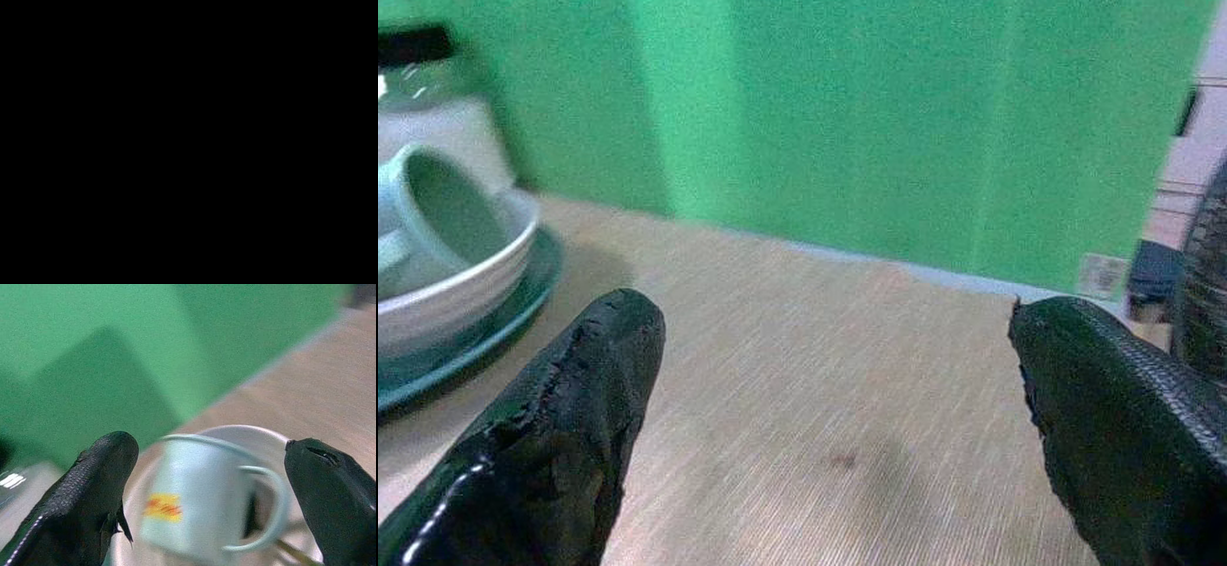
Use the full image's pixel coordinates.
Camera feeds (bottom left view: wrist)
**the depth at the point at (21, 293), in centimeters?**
Roughly 24 cm.

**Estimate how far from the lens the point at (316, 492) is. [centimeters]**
Roughly 8 cm.

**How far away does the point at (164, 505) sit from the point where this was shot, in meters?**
Roughly 0.17 m.

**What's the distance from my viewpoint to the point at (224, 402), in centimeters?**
Roughly 39 cm.

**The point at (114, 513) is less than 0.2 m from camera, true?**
Yep.

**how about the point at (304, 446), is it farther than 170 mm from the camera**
Nope.

